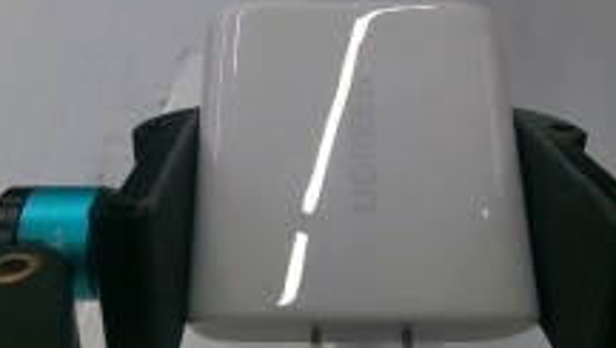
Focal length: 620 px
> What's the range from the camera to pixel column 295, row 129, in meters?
0.096
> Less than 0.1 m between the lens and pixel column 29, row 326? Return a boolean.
true
